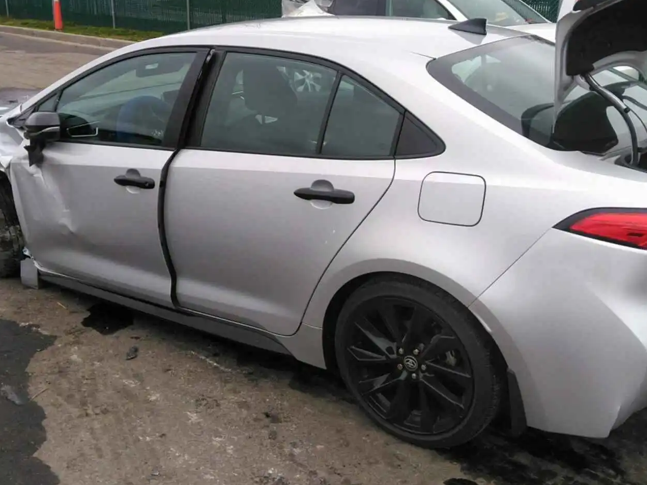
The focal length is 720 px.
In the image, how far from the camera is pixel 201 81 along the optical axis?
3137 millimetres

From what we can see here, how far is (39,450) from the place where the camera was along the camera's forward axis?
9.25 feet

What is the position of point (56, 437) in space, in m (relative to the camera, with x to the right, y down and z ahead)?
(-1.06, 0.77, 2.90)

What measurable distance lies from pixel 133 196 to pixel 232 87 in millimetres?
682

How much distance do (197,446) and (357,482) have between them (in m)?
0.65

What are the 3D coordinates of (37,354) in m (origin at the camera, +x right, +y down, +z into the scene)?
(-1.39, 0.54, 3.51)

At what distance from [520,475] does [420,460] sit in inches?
14.2

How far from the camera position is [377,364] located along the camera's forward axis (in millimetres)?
2756

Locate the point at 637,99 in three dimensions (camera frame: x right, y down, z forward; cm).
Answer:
(137, -63, 314)

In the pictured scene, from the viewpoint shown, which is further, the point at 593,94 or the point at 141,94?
the point at 141,94

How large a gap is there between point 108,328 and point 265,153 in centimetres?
149

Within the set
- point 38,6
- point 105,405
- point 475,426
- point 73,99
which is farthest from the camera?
point 38,6

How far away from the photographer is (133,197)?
10.7 feet

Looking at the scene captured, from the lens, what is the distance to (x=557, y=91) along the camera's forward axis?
8.21 feet

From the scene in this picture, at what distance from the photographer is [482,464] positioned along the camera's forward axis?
2730 mm

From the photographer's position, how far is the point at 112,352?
353 cm

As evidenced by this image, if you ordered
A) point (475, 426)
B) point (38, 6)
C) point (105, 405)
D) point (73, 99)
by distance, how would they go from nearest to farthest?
point (475, 426) → point (105, 405) → point (73, 99) → point (38, 6)

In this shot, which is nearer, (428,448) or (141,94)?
(428,448)

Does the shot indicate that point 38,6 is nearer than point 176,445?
No

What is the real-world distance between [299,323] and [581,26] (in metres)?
1.52

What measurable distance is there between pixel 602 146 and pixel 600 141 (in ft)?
0.08

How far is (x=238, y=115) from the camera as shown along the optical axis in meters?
3.04

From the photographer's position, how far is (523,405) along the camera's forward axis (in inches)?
97.4
